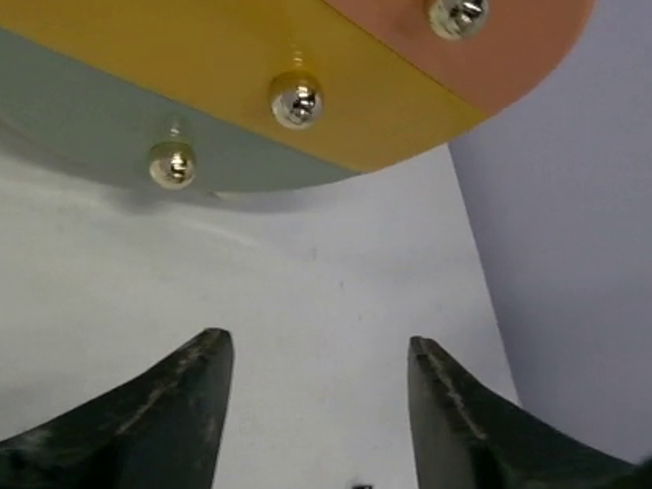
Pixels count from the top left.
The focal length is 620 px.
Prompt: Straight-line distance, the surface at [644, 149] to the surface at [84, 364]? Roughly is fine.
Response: 0.56 m

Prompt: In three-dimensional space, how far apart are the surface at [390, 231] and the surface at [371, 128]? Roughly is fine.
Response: 0.26 m

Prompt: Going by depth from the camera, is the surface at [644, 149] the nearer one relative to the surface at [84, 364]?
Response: Nope

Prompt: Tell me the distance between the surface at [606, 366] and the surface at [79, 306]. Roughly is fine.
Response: 0.56 m

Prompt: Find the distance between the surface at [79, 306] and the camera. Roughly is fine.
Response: 0.30 m

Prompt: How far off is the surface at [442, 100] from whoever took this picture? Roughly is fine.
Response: 0.29 m

